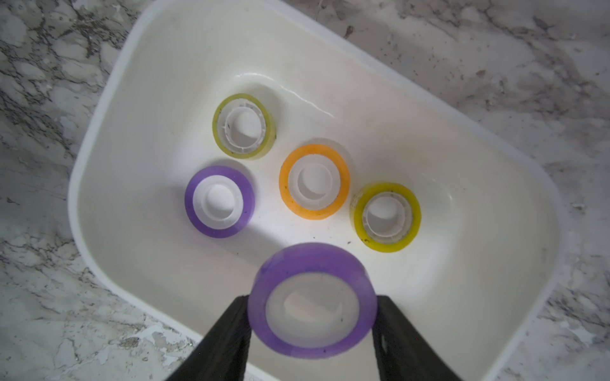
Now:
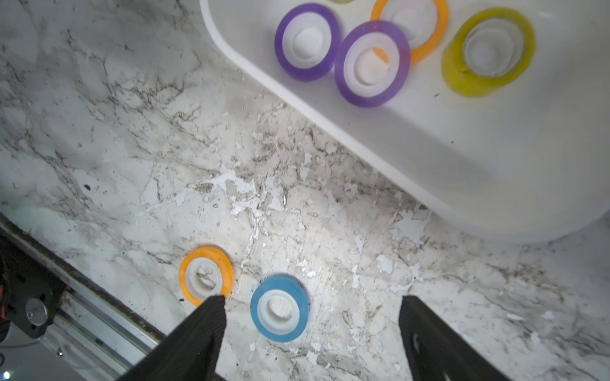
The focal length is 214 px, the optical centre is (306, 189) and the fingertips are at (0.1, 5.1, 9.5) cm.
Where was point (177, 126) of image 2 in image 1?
[88, 283]
